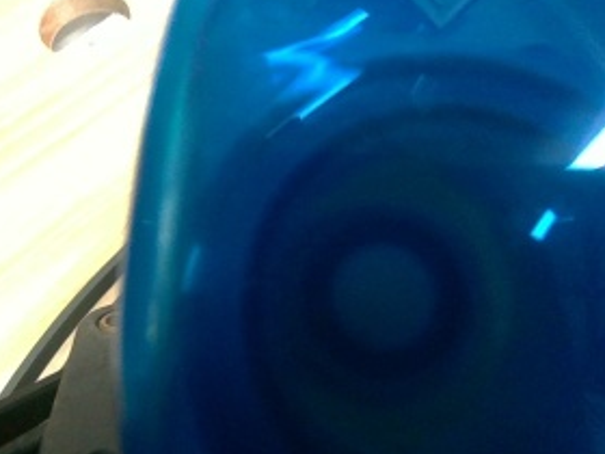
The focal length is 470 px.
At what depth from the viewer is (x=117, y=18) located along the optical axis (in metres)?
0.252

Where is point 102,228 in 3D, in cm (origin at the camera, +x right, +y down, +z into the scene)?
(-9.0, 0.0, 20.4)

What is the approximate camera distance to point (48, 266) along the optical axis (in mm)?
195

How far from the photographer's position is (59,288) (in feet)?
0.631

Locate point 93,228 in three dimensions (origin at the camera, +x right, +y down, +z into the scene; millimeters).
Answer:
(-93, 0, 204)

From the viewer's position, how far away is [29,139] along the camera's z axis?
0.219 metres

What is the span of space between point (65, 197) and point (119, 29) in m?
0.103

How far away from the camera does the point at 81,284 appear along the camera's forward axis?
0.194m

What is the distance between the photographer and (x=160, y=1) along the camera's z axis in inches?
10.10

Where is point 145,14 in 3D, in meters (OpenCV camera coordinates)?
(-0.086, -0.117, 0.252)

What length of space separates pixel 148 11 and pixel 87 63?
46mm

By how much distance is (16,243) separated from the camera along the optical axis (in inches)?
7.81

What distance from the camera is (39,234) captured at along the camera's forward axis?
201 millimetres

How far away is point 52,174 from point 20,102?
1.86 inches

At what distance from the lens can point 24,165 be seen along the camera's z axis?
0.213 meters
